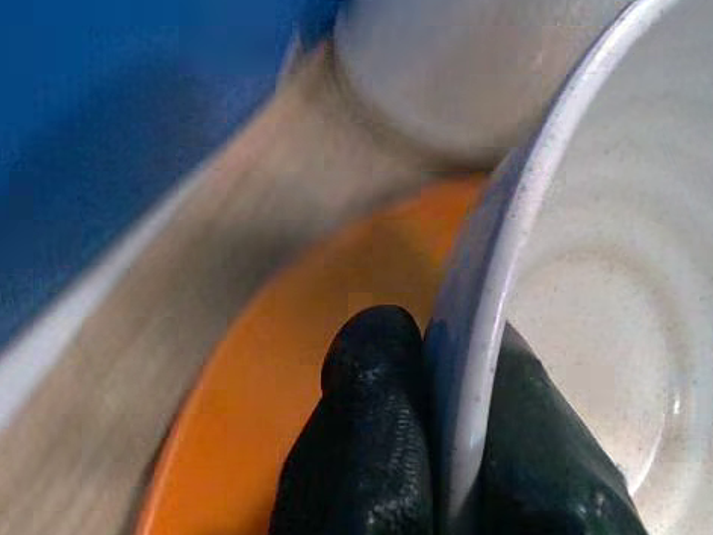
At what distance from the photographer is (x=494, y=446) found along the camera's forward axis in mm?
61

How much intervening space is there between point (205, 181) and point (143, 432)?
9.2 centimetres

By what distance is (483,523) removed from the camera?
0.06 m

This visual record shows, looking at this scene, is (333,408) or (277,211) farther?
(277,211)

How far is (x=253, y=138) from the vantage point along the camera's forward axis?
0.23 m

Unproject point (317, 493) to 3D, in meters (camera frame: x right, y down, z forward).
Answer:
(-0.004, 0.023, 0.061)

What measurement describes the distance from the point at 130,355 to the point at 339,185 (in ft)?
0.34

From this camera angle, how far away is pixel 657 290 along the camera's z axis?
14.2 cm

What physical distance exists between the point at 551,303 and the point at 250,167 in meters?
0.13

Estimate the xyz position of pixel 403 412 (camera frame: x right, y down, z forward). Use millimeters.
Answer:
(5, 16, 66)

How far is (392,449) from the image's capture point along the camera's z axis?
0.06 m

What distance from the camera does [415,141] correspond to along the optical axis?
244 millimetres

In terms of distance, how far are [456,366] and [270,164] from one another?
177mm

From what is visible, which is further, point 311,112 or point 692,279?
point 311,112

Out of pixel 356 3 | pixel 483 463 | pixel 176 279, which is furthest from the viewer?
pixel 356 3

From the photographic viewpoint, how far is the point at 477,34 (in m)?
0.21

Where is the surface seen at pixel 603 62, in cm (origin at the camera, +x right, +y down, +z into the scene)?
(2.8, -2.3, 7.0)

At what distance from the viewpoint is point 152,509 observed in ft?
0.48

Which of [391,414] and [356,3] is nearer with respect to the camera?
[391,414]

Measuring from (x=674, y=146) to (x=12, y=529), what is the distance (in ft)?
0.55

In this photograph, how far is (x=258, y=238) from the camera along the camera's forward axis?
212mm

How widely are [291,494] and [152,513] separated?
97 millimetres

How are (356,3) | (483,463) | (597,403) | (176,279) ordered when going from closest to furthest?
(483,463) → (597,403) → (176,279) → (356,3)
